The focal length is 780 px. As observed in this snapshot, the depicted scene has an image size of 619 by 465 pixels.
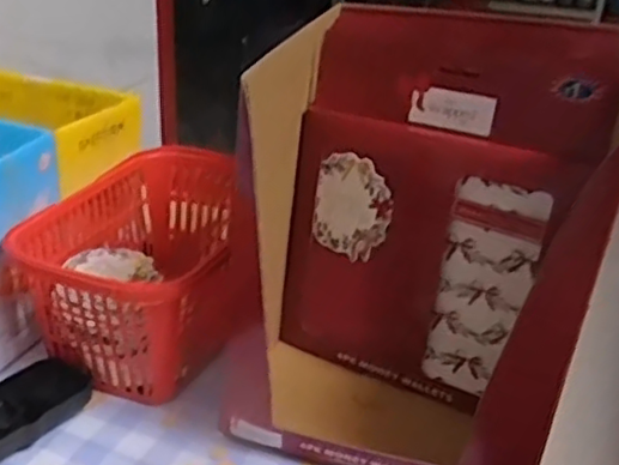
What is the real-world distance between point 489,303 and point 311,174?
150 millimetres

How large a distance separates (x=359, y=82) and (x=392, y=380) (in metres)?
0.213

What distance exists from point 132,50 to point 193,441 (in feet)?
2.790

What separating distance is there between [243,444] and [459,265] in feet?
0.606

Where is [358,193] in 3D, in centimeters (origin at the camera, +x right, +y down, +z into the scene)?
(3.3, -2.6, 54.8)

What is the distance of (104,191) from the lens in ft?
2.104

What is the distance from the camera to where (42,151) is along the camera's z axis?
21.96 inches

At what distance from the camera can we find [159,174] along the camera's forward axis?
67.9 cm

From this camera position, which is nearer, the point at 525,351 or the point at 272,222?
the point at 525,351

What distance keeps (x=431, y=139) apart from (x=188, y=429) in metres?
0.252

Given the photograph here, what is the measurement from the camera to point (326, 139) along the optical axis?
21.76 inches

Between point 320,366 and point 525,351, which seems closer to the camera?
point 525,351

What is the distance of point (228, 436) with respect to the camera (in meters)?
0.515

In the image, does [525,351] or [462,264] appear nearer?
[525,351]

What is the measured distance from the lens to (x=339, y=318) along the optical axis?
59.6 centimetres

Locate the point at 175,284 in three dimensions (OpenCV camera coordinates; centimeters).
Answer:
(-8.4, 3.2, 48.1)

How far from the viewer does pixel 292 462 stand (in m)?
0.507

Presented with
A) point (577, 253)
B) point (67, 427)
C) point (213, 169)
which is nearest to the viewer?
point (577, 253)

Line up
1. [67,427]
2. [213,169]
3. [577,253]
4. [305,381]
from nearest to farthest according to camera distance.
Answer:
1. [577,253]
2. [67,427]
3. [305,381]
4. [213,169]

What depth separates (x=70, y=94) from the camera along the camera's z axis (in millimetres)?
694

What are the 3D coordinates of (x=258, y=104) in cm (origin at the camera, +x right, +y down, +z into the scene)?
(-3.7, -9.1, 56.7)

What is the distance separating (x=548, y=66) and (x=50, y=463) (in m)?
0.409

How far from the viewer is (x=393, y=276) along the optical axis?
0.568 meters
